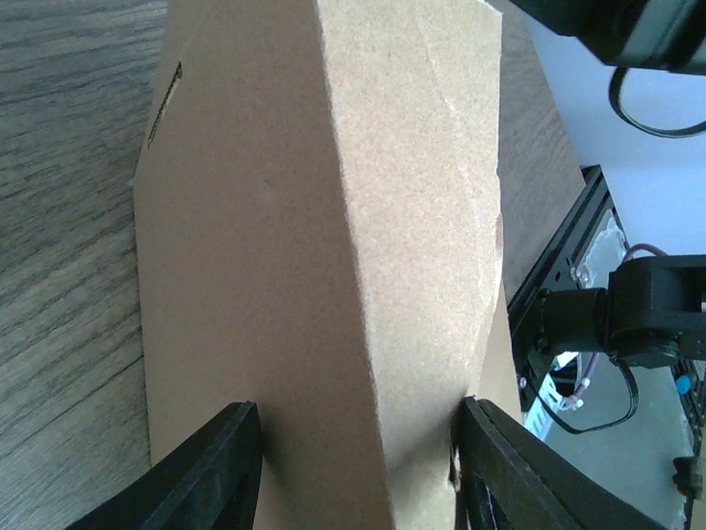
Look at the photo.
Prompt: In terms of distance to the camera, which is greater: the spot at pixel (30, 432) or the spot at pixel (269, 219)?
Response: the spot at pixel (30, 432)

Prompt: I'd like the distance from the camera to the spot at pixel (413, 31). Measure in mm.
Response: 82 mm

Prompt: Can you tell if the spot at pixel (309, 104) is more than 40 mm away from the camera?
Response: yes

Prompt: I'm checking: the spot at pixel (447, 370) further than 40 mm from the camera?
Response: yes

